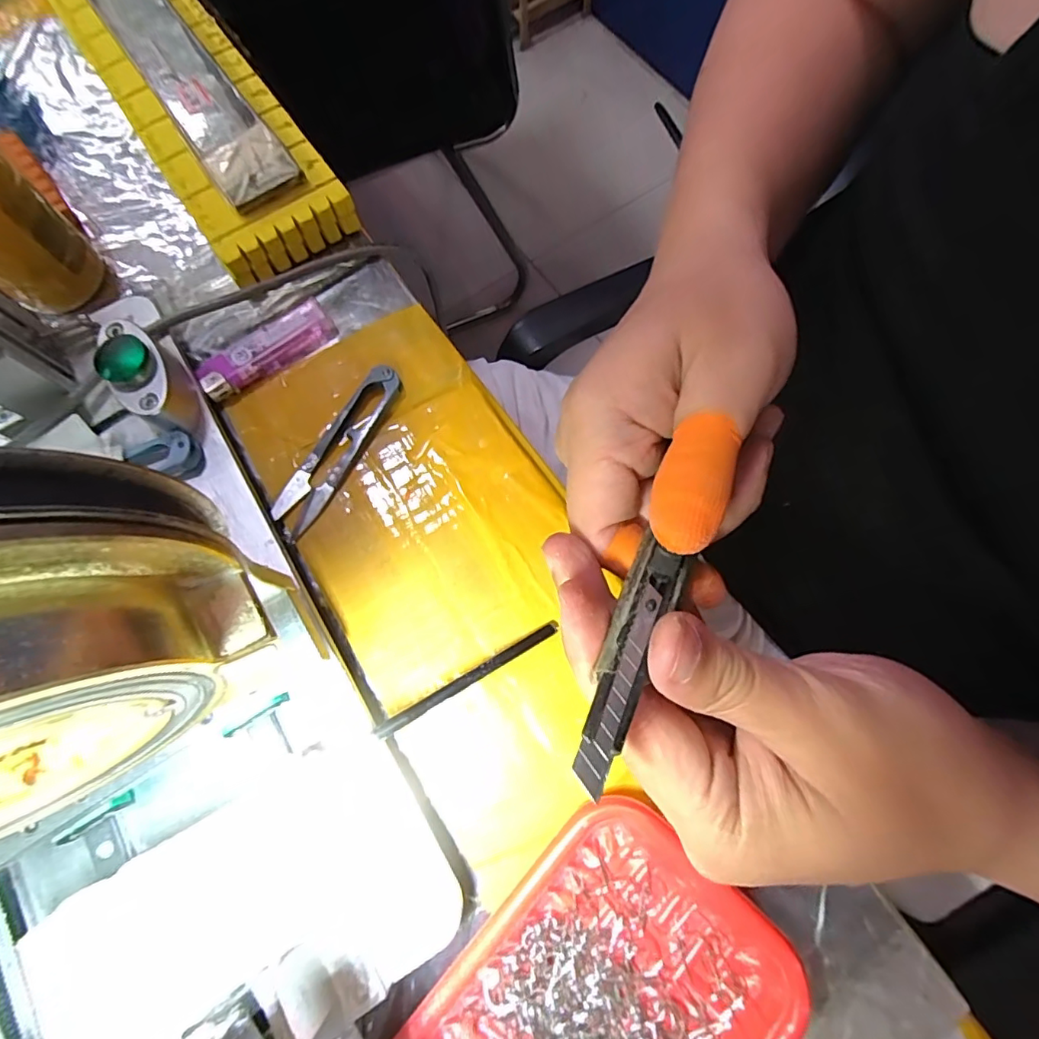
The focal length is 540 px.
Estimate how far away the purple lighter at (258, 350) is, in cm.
29.6
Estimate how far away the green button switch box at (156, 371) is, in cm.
26.2
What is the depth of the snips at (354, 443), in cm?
27.8
